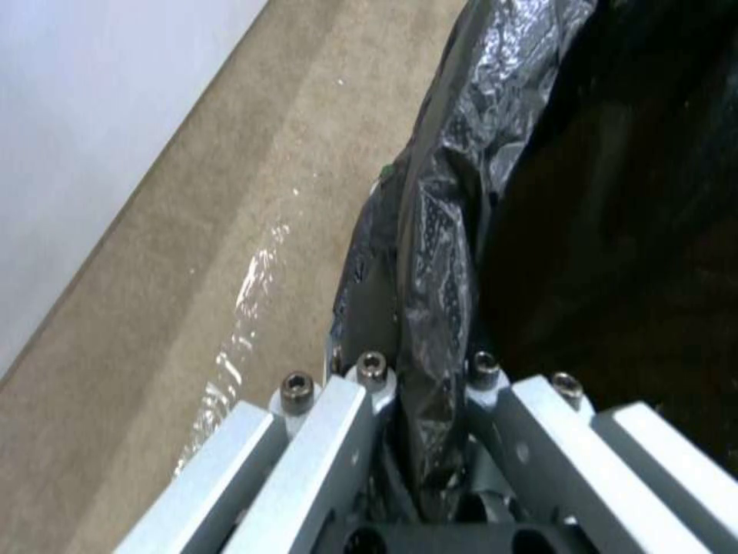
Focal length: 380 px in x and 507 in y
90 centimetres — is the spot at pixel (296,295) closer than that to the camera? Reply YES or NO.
YES
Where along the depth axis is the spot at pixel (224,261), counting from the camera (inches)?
22
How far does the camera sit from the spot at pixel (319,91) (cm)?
76
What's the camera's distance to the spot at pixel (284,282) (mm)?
570
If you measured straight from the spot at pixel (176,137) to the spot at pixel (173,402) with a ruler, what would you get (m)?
0.33
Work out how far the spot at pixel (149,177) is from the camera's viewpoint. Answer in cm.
57
